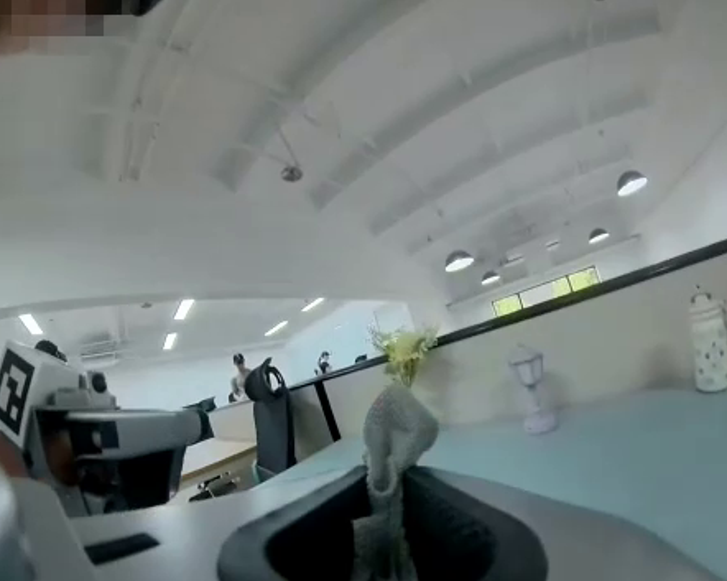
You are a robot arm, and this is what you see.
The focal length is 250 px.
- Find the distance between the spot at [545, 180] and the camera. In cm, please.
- ~409cm
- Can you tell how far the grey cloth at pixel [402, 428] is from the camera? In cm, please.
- ~9cm
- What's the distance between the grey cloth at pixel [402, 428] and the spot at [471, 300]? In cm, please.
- ~663cm
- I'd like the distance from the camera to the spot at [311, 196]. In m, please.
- ~3.80m
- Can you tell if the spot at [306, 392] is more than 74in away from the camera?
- no
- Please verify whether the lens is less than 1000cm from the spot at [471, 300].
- yes
